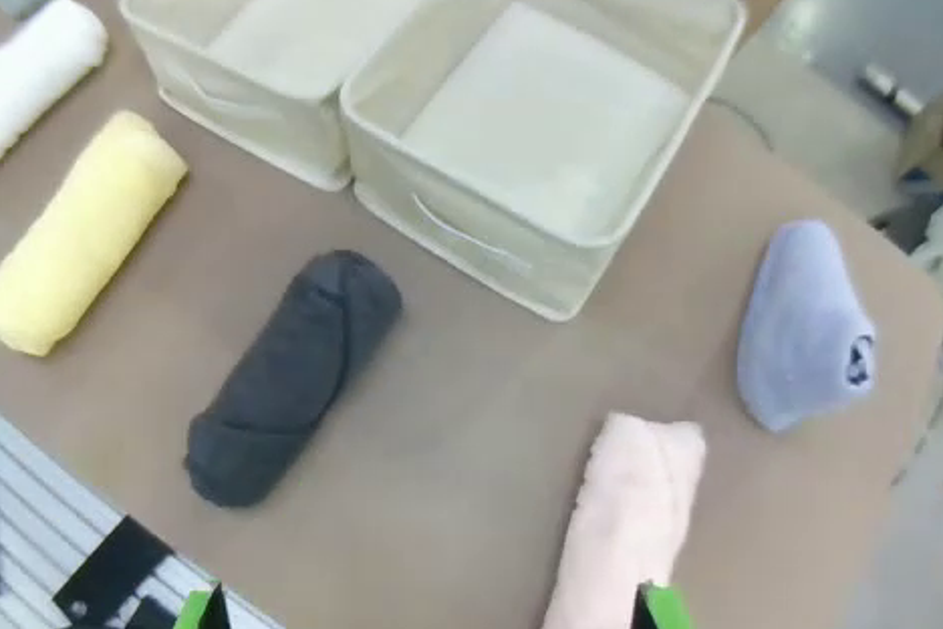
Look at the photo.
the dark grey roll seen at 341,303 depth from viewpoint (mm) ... 517
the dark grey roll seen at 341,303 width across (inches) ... 2.9
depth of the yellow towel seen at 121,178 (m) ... 0.547
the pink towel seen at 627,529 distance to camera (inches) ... 19.5
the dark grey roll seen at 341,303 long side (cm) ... 20.9
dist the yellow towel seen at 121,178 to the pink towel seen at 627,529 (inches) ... 18.7
